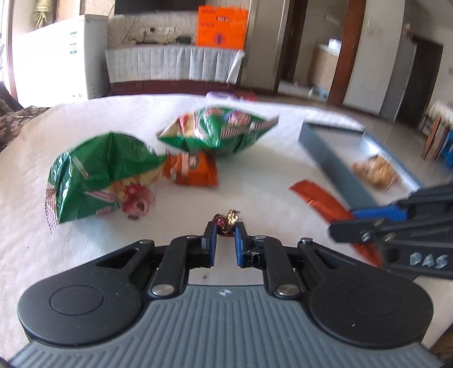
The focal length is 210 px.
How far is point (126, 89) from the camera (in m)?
1.696
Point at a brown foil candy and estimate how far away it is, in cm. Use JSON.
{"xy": [225, 224], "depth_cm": 16.0}
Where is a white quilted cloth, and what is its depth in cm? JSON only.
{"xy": [255, 179], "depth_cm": 27.3}
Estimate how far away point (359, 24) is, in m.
1.716
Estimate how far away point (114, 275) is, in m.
0.062
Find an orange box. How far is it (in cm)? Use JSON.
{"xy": [222, 27], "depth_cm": 144.8}
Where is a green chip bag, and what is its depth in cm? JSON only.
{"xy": [220, 130], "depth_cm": 23.0}
